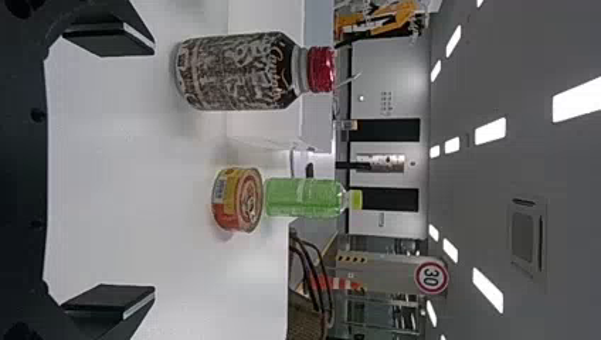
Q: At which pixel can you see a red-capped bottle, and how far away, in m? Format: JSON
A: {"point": [237, 70], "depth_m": 0.25}
